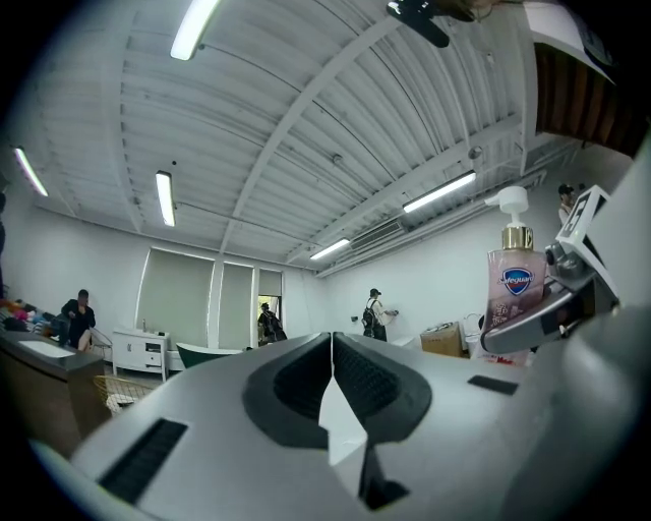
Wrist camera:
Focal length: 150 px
- Estimate depth: pixel [283, 208]. (Unit: m)
- roughly 2.31 meters
- what is distance of pixel [428, 264] to the camera
(Unit: m)
- roughly 2.80 meters
- Pixel [445, 252] vs pixel [228, 162], which is nearer the lens?
- pixel [228, 162]
- Pixel [326, 123] is how far from the camera in m?
- roughly 1.22 meters
- checking depth order, pixel [386, 190] or pixel [271, 168] nearer the camera?
- pixel [271, 168]
